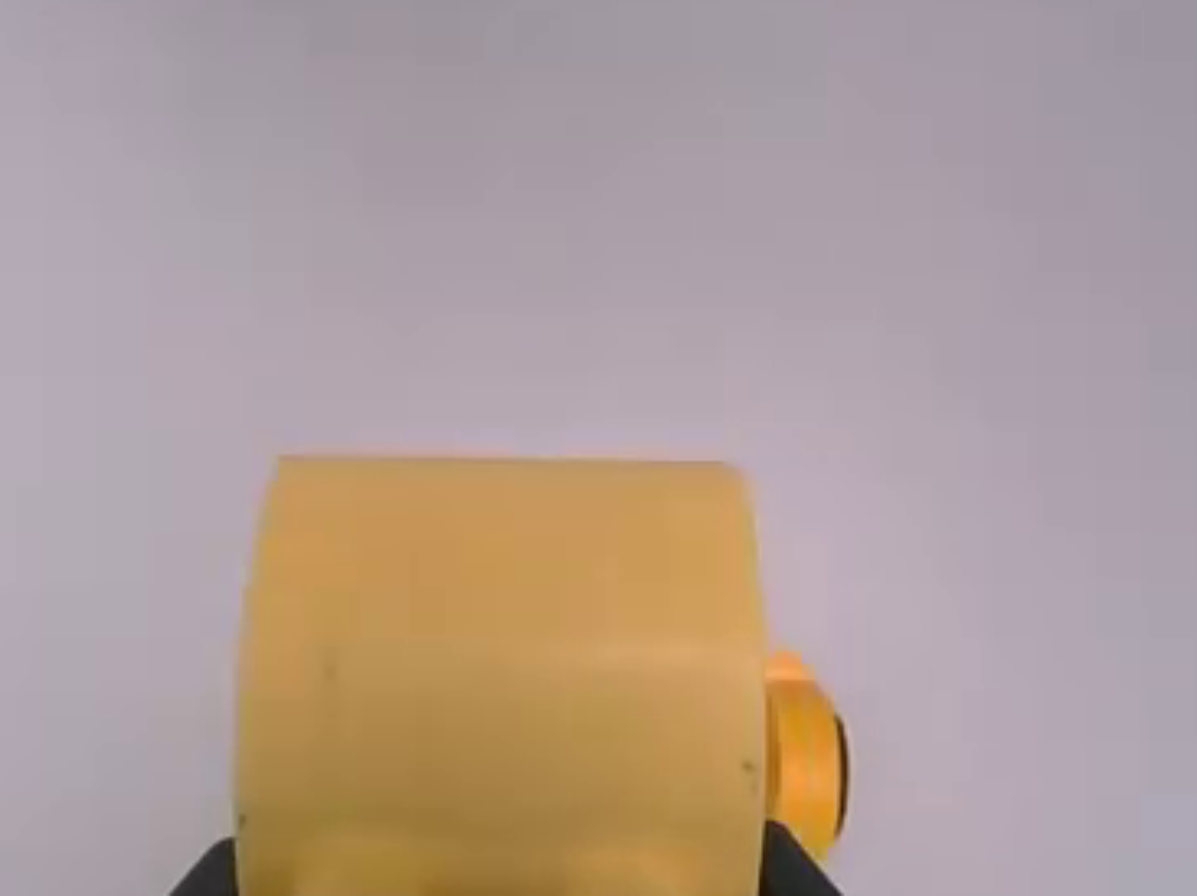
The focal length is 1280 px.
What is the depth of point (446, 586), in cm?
8.4
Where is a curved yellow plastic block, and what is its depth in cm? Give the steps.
Pixel: (502, 688)
Edges: (240, 835), (760, 835)
Apparent size = 760 - 240 = 520 px
Real size ~ 3.3 cm
Distance from the camera = focal length * real size / apparent size = 1280 * 3.3 / 520 = 8.1 cm
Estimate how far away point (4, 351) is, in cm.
28.5
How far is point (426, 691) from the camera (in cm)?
7.9
